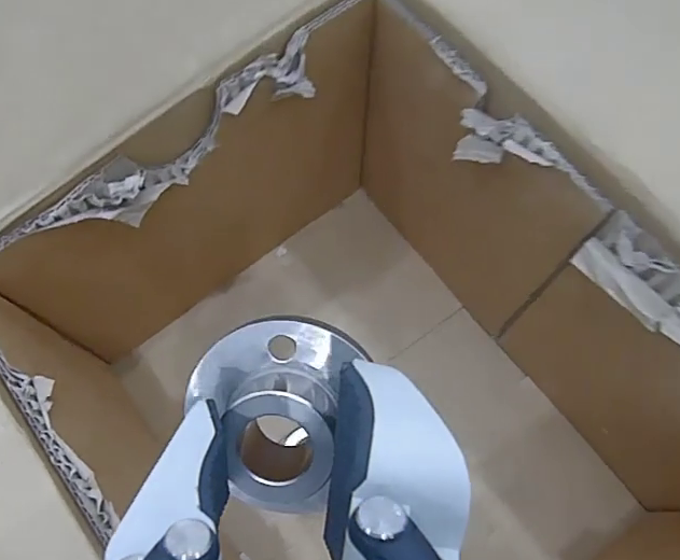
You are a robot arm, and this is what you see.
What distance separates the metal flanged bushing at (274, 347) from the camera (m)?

0.131 m.

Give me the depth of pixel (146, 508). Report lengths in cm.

8.7 cm.

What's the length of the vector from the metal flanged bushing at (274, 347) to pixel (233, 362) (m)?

0.011 m.

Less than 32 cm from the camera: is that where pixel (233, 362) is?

Yes.

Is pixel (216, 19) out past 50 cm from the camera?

No.

